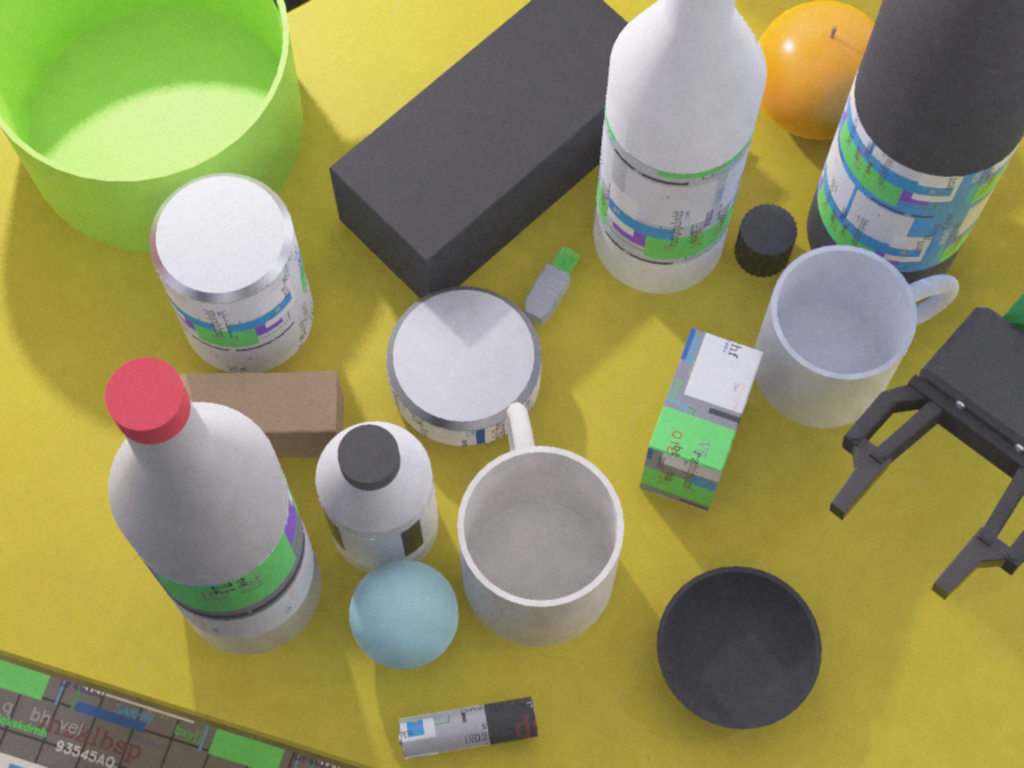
Q: Give the depth of the box at [699, 419] relative to the camera. (in centimetres) Reply in plain English.
A: The photo places the box at [699, 419] at a depth of 92.8 cm.
Q: Can you tell if the plug at [550, 286] is more than 50 cm away from the camera?
A: yes
Q: What's the length of the vector from the cap at [765, 240] to the box at [699, 419] (centimetres)? Reply in plain English.
A: The distance separating the cap at [765, 240] and the box at [699, 419] is roughly 13.6 cm.
Q: What distance separates the cap at [765, 240] from the camera (centimetres)? Reply in plain English.
A: From the viewpoint of this photo, the cap at [765, 240] is 101.0 cm away.
